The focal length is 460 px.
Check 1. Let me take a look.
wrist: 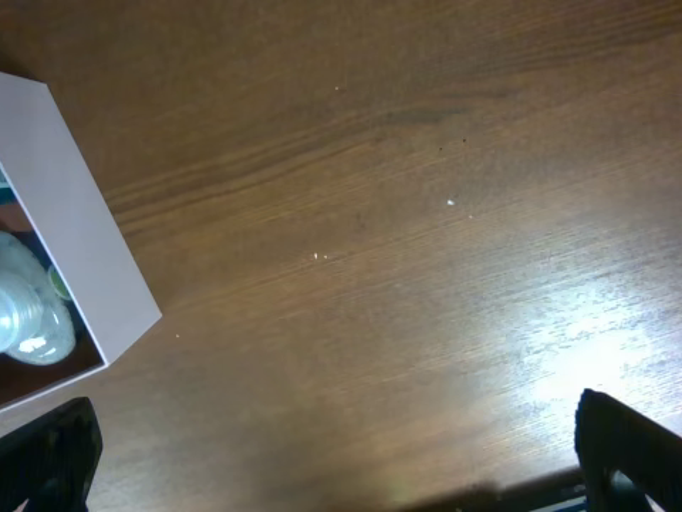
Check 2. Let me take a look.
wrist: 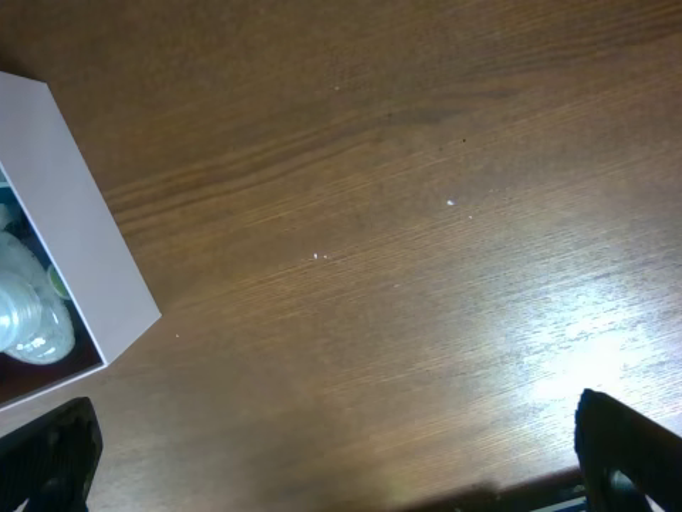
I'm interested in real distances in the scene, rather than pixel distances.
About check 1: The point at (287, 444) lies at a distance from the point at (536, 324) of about 9 in.
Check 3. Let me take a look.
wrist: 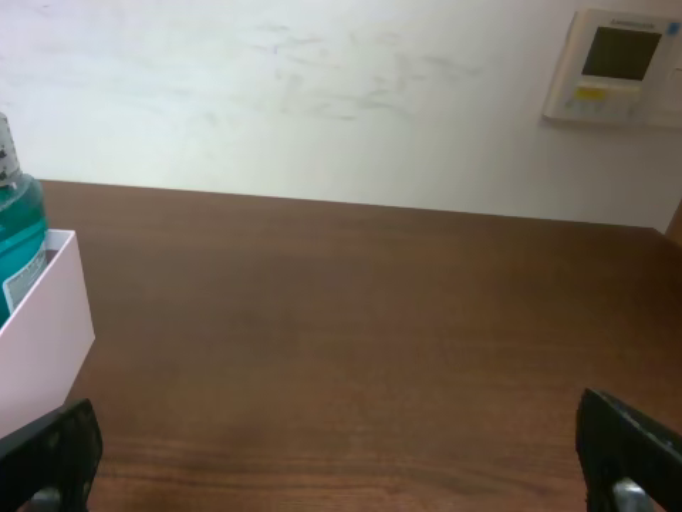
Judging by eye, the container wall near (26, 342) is 9 in from the camera.
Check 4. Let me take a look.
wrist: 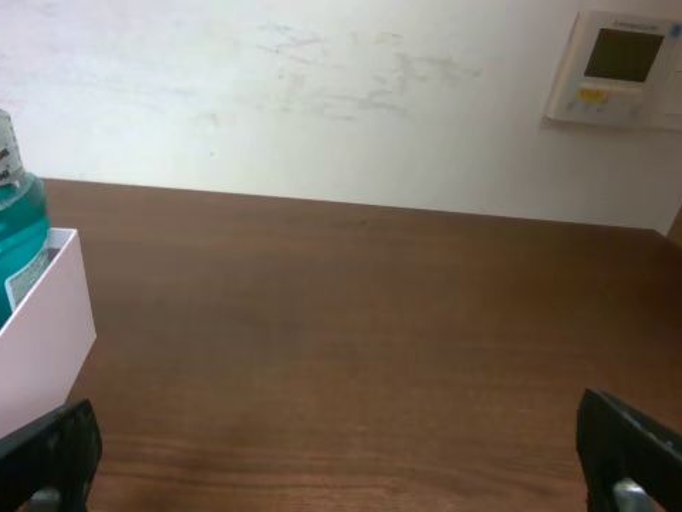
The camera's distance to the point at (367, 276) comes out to 19 in.
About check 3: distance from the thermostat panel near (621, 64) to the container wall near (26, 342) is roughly 26 in
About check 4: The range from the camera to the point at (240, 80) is 21 in.
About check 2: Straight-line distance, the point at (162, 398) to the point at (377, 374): 7 in.
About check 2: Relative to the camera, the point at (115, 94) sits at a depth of 13 in.
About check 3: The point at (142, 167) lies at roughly 23 in from the camera.
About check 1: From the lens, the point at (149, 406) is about 15 in away.
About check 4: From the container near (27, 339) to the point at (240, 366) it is 6 in.
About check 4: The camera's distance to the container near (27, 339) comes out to 9 in.
